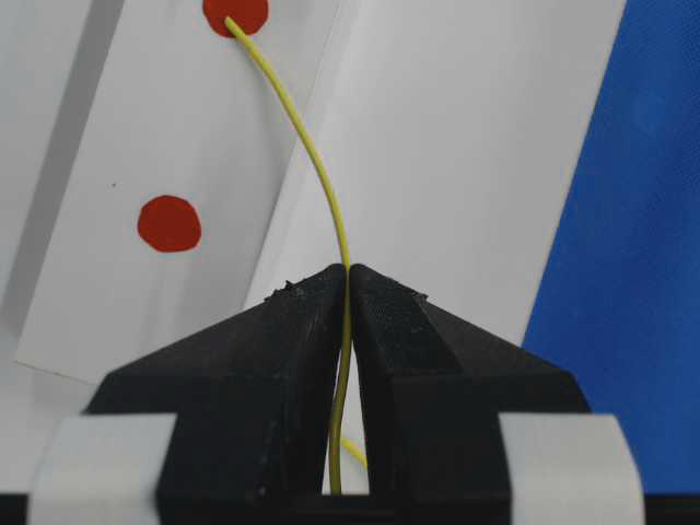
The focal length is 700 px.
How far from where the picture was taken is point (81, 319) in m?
0.188

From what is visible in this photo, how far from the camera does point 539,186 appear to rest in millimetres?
224

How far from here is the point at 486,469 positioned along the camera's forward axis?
65 millimetres

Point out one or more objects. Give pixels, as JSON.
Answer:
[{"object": "solder", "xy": [317, 163]}]

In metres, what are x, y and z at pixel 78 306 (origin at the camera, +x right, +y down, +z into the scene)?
(-0.070, 0.013, 0.188)

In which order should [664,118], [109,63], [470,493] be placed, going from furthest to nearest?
1. [664,118]
2. [109,63]
3. [470,493]

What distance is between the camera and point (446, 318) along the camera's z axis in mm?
110

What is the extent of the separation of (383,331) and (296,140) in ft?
0.389

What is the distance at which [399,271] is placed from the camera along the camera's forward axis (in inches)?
8.61

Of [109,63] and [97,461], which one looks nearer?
[97,461]

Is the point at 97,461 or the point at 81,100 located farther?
the point at 81,100

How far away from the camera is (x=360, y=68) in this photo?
0.215 metres

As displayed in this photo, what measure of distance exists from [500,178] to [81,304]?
0.432 feet

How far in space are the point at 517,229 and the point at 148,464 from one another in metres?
0.178

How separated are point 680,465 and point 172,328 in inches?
6.94

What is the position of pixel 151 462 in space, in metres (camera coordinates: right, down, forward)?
(-0.018, 0.019, 0.065)

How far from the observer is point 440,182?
22.0cm

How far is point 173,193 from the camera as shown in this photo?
0.189 metres
